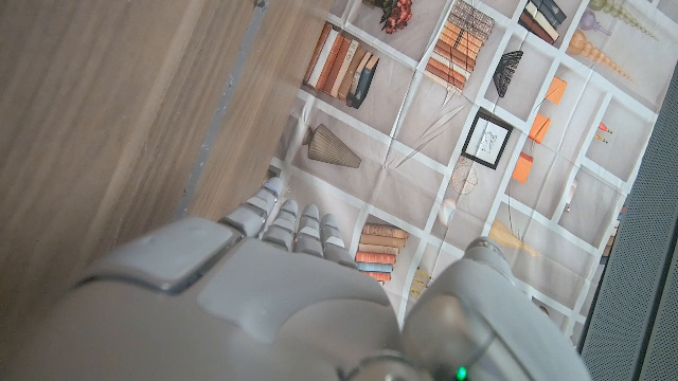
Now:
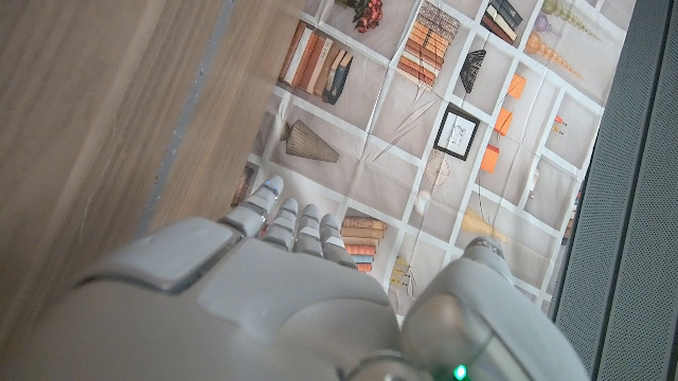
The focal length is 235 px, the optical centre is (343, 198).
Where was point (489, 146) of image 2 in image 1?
[523, 154]
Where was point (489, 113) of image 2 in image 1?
[524, 119]
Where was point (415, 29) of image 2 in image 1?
[446, 29]
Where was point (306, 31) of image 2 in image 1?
[332, 32]
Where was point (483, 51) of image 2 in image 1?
[520, 52]
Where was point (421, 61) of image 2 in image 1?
[451, 64]
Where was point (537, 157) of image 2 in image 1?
[576, 167]
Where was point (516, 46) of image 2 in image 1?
[557, 46]
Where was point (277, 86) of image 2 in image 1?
[301, 89]
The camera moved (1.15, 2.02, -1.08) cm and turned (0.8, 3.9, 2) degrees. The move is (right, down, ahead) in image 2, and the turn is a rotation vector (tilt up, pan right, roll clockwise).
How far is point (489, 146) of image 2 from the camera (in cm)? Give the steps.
Match in image 1: (523, 154)
Lens distortion: small
Without the rotation = (523, 154) rotated by (-0.8, -3.9, -2) degrees = (497, 154)
Disparity in x = 497 - 489 = 8 px, too small to triangulate
Estimated depth: about 61.3 cm
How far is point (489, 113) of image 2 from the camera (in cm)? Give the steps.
Match in image 1: (524, 119)
Lens distortion: small
Without the rotation = (524, 119) rotated by (-0.8, -3.9, -2) degrees = (496, 121)
Disparity in y = 121 - 113 = 8 px, too small to triangulate
Estimated depth: about 61.2 cm
